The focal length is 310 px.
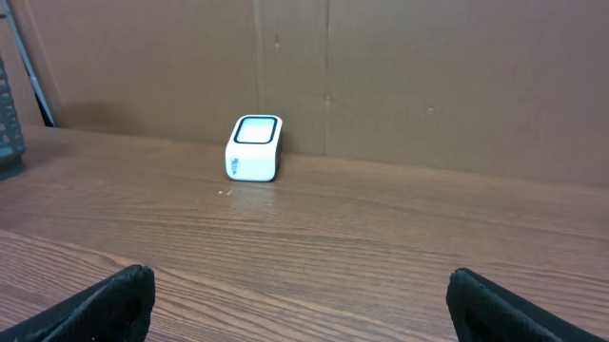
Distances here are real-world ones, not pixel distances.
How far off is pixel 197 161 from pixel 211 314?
1.302 ft

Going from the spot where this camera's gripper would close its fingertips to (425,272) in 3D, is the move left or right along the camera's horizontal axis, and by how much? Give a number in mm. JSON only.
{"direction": "right", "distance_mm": 141}

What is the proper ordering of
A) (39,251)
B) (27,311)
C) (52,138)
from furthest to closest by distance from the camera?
1. (52,138)
2. (39,251)
3. (27,311)

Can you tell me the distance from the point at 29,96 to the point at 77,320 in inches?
46.43

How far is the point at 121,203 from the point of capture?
49.0 centimetres

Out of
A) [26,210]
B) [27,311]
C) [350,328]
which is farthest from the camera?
[26,210]

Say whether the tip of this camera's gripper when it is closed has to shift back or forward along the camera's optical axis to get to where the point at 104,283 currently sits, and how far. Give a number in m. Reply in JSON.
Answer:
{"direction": "back", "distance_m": 0.018}

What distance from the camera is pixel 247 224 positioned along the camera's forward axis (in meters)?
0.437

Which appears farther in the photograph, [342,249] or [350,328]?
[342,249]

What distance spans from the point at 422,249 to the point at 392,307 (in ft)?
0.346

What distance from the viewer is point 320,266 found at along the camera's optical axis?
36.0 cm

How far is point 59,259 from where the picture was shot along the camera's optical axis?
0.375m

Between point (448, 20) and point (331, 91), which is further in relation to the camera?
point (331, 91)

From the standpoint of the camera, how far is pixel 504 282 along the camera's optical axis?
0.334 meters

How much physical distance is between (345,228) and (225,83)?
16.79 inches

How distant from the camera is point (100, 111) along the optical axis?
827mm

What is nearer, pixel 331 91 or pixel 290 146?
pixel 331 91

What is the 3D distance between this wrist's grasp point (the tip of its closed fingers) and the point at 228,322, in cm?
23.8

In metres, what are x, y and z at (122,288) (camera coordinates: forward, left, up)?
(0.079, 0.046, -0.031)

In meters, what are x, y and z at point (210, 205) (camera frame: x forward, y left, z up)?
(0.484, 0.143, -0.056)

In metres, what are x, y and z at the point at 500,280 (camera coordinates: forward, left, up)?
(0.336, -0.219, -0.122)

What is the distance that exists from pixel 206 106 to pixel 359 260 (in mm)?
511

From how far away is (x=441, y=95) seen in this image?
541 millimetres

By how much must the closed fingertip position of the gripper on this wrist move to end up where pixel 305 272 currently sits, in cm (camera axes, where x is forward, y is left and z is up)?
(25.8, -0.5, -8.2)

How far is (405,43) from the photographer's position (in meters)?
0.524

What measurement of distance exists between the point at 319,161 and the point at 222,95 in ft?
0.863

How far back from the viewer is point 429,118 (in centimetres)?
56.3
